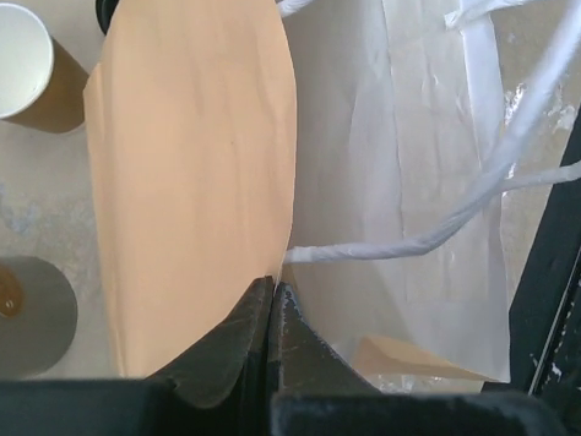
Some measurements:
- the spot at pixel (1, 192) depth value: 43.6 centimeters
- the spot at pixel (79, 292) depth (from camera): 41.9 centimeters
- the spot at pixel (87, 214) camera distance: 42.4 centimeters
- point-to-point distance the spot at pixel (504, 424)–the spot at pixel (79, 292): 43.8 centimeters
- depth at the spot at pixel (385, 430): 3.2 centimeters
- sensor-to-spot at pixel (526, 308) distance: 37.6 centimeters
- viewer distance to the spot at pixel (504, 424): 3.2 centimeters
